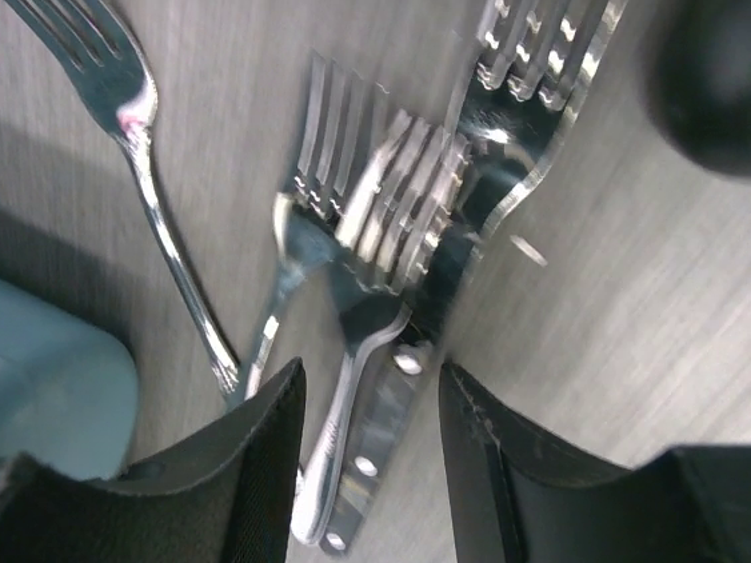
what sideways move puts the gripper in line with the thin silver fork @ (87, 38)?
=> left by 76 millimeters
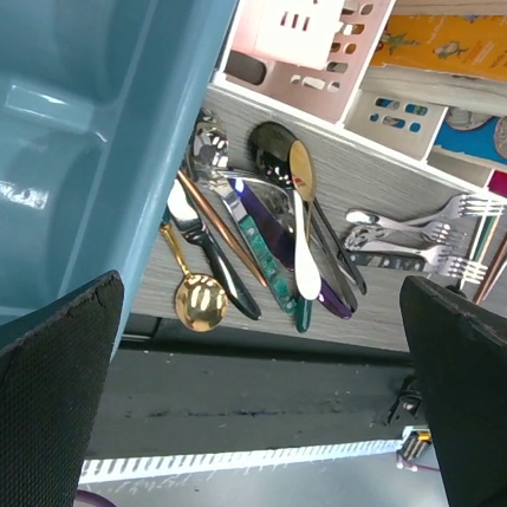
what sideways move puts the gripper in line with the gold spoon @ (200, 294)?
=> left by 54 millimeters
